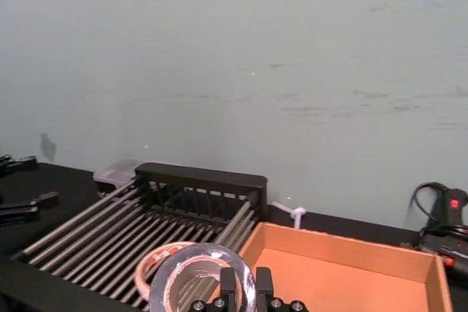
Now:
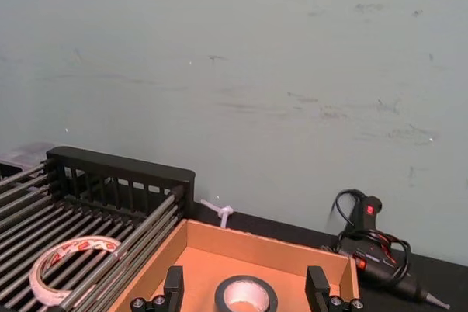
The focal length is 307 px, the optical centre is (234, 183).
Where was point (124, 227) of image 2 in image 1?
[205, 232]
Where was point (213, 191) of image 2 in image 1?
[283, 192]
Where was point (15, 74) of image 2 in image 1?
[103, 103]
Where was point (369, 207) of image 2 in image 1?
[454, 201]
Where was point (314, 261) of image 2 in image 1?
[396, 260]
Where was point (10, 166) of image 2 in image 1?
[105, 183]
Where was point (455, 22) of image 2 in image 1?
out of view
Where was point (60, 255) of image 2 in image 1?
[156, 259]
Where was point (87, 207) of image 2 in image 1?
[171, 215]
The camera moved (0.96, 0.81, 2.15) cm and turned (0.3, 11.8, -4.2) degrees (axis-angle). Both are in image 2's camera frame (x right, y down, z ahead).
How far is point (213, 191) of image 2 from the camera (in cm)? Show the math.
Match in image 1: (283, 192)
Lens distortion: small
With the camera's turn undone = (283, 192) rotated by (-0.3, -11.8, 4.2) degrees = (219, 195)
Parallax in x = 219 - 213 = 6 px, too small to triangulate
Depth by eye ≈ 48.4 cm
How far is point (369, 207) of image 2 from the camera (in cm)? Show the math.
Match in image 1: (454, 201)
Lens distortion: small
With the camera's turn undone = (454, 201) rotated by (-0.3, -11.8, 4.2) degrees = (368, 213)
Parallax in y = 213 - 207 = 6 px, too small to triangulate
Depth by eye ≈ 38.0 cm
